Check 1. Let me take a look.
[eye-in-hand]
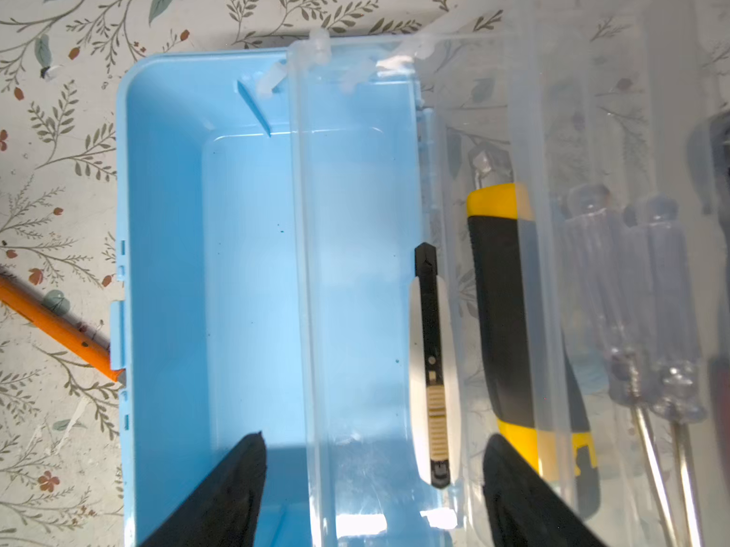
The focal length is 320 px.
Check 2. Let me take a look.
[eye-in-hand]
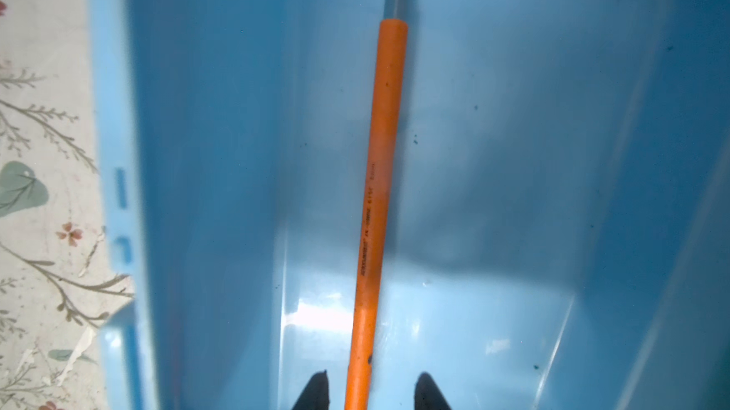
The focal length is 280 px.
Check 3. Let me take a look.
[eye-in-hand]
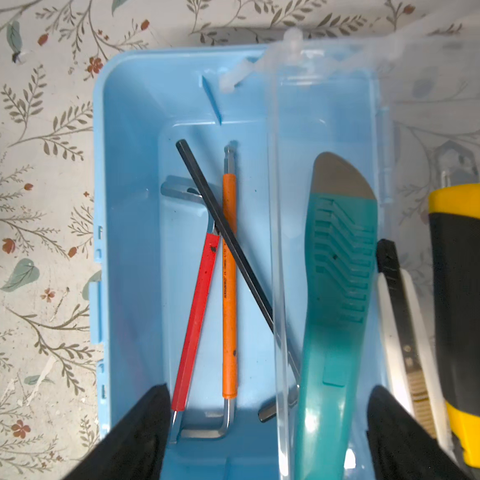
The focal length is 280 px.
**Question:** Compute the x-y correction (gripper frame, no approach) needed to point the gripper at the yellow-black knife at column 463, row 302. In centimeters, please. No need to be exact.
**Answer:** 9 centimetres to the right; 1 centimetre up

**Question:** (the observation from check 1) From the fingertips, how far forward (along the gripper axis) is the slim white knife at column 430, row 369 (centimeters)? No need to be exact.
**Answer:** 5 centimetres

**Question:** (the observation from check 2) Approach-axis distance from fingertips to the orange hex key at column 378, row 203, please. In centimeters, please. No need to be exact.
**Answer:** 4 centimetres

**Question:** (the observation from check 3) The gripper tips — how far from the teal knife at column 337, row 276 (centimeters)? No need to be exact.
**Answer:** 6 centimetres

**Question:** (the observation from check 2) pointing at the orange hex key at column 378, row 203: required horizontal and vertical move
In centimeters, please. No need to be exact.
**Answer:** 0 centimetres to the right; 5 centimetres up

